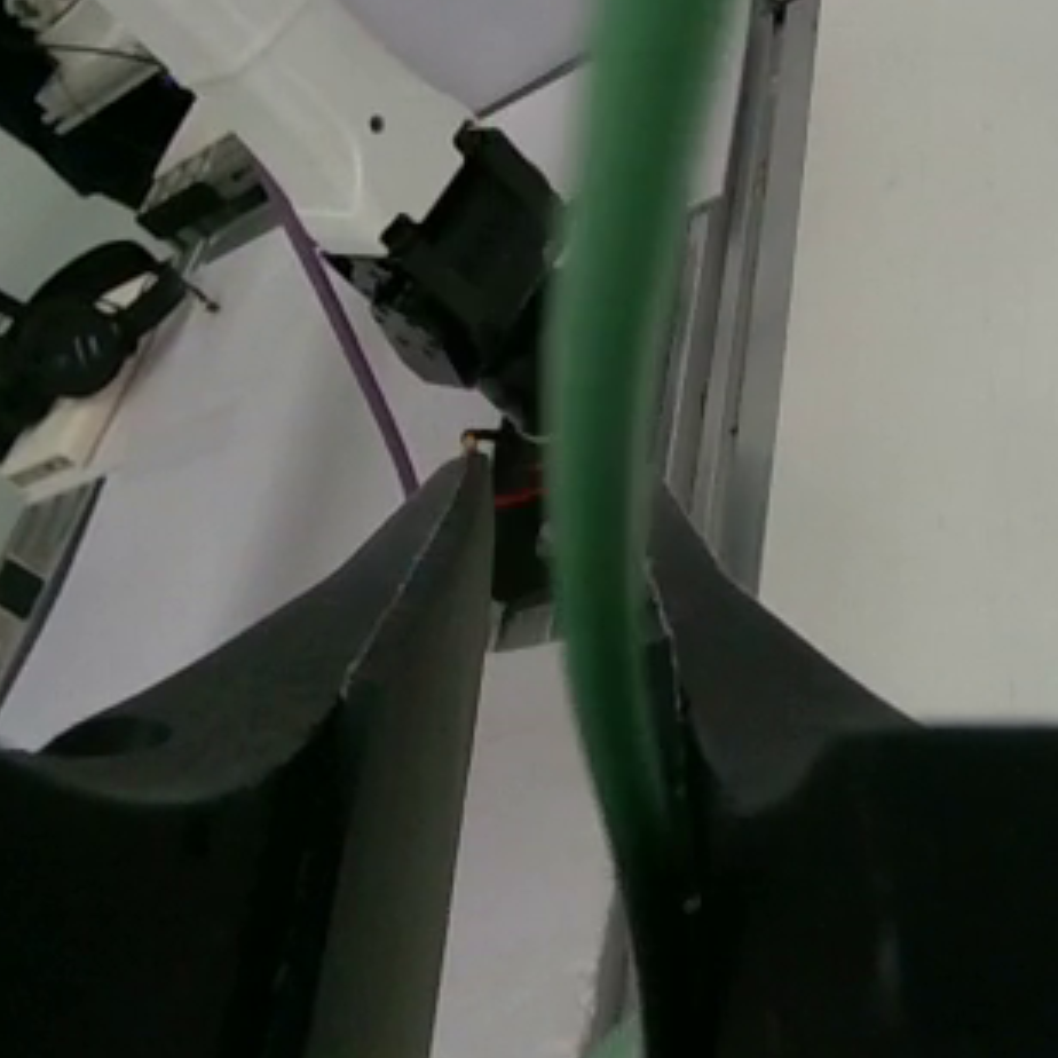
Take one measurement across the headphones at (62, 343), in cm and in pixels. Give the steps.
True size: about 8.1 cm
Endpoints: (27, 300), (101, 391)
Size in the image = sqrt((101 - 27)^2 + (391 - 300)^2) = 117 px
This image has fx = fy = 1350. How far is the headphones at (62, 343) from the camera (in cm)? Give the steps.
Distance from the camera = focal length * true size / size in the image = 1350 * 8.1 / 117 = 93.5 cm
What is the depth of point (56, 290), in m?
1.69
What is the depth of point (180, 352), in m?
0.97
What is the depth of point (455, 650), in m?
0.10
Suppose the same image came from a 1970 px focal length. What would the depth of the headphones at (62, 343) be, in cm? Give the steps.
Distance from the camera = focal length * true size / size in the image = 1970 * 8.1 / 117 = 136.4 cm
